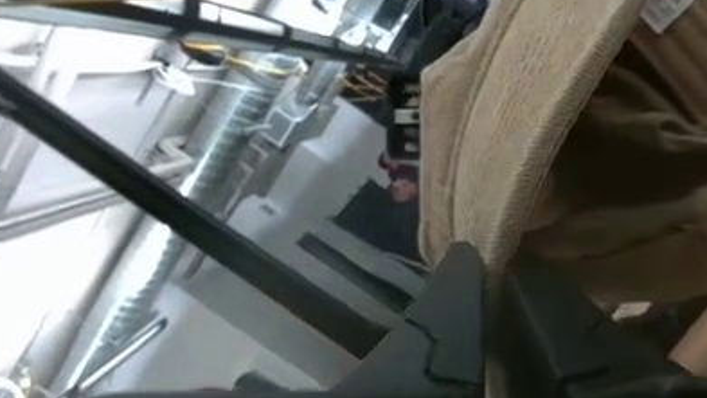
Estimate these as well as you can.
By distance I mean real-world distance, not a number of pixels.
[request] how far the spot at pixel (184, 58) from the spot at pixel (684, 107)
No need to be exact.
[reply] 4.47m
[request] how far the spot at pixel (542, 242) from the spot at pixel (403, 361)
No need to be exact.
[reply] 0.08m
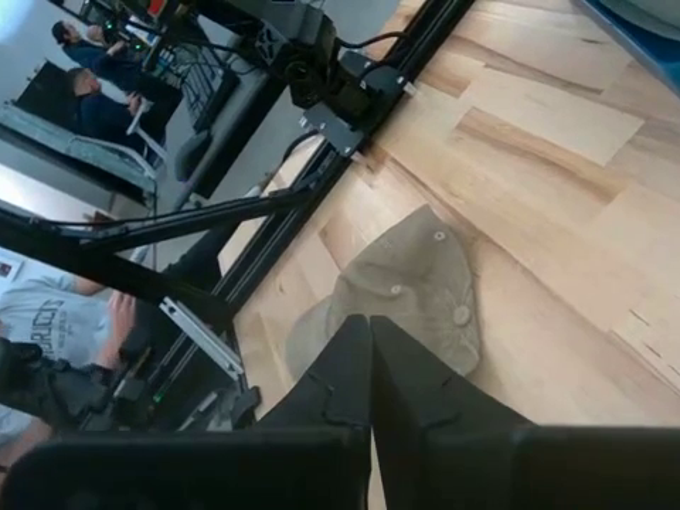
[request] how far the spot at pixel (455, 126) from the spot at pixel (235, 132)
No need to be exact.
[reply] 0.56m
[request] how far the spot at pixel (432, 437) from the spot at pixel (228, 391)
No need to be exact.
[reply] 0.61m
